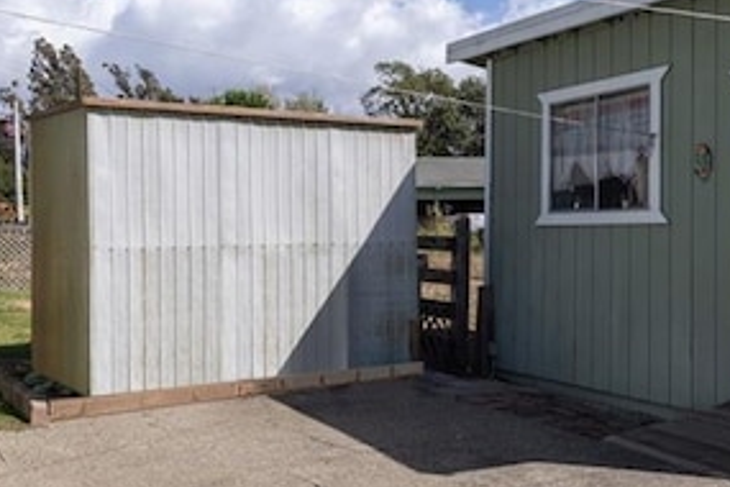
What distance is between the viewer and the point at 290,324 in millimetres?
7056

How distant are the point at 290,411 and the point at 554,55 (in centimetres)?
350

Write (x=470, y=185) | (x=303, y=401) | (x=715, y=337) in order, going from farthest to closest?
(x=470, y=185) → (x=303, y=401) → (x=715, y=337)

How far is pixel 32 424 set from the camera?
6.11 metres

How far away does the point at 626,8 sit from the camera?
6.16 meters

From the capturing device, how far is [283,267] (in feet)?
23.0

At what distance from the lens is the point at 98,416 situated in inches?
247

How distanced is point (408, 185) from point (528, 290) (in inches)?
53.1

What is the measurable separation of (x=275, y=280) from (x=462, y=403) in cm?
173

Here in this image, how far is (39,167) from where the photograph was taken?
23.9ft

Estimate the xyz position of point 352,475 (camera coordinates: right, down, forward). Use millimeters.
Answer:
(-59, 1236, 4777)

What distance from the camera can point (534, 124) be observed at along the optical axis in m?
7.32

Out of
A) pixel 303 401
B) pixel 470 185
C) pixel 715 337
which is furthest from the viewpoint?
pixel 470 185

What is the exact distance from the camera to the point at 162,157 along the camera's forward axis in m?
6.54

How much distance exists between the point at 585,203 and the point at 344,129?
2033mm

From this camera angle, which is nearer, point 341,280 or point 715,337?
point 715,337

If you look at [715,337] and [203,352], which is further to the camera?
[203,352]

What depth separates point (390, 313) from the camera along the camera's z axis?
7.52m

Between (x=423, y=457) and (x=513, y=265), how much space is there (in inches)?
112

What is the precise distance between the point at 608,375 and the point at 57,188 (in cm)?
438

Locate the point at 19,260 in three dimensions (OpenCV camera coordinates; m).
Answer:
(-6.19, 0.29, 16.58)

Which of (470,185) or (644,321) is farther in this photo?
(470,185)

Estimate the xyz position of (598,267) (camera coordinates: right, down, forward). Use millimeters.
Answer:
(1774, 185, 6616)
